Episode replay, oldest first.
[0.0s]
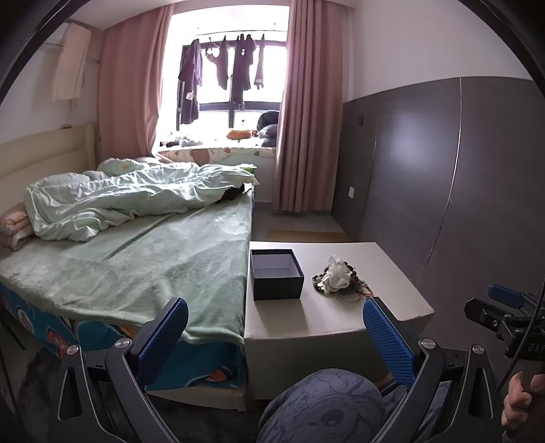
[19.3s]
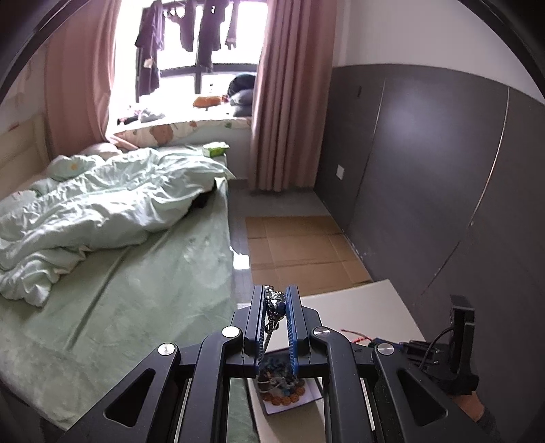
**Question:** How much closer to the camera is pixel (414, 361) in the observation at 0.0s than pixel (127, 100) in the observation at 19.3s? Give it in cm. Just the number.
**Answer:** 156.3

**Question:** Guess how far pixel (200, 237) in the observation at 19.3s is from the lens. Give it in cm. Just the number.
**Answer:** 64.2

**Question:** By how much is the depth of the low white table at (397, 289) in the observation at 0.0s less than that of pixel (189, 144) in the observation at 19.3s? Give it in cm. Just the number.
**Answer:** 103.9

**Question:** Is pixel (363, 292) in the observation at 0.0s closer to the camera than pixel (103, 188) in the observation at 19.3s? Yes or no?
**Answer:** Yes.

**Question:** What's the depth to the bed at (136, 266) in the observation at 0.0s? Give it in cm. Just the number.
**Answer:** 48.1

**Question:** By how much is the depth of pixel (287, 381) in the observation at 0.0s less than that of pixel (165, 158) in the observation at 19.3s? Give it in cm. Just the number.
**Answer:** 49.1

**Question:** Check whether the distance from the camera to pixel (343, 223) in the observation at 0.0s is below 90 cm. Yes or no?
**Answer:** No.

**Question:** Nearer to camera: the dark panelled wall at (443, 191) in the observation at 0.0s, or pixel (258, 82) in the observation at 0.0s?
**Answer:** dark panelled wall at (443, 191) in the observation at 0.0s

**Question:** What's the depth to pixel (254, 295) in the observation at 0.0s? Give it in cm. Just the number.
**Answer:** 41.9

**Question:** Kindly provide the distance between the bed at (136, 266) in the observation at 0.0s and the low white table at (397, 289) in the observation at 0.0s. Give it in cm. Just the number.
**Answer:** 69.5

